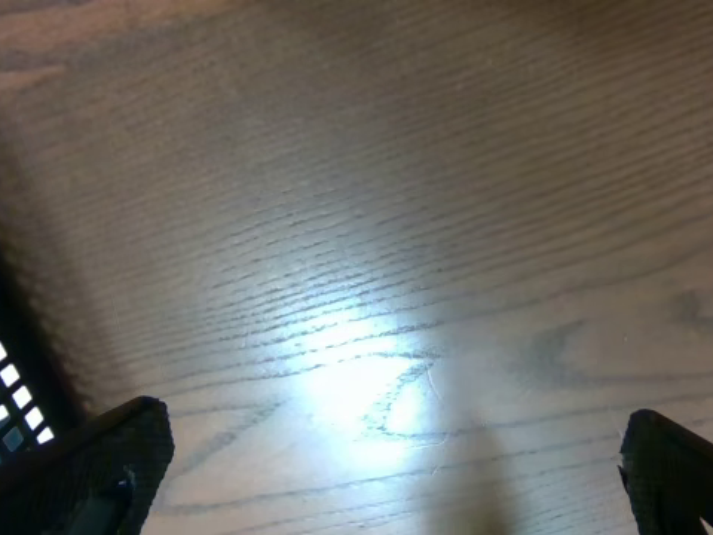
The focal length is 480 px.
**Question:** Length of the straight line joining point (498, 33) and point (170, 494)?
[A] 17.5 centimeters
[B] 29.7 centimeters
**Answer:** B

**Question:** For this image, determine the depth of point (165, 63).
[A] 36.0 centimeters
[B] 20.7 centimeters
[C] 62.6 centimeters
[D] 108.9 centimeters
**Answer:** B

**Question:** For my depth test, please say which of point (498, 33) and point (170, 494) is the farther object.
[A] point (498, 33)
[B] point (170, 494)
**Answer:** B

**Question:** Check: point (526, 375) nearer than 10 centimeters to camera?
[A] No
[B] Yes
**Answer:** A

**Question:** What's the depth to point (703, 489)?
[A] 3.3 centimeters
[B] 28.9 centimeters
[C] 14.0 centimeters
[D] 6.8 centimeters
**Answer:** D

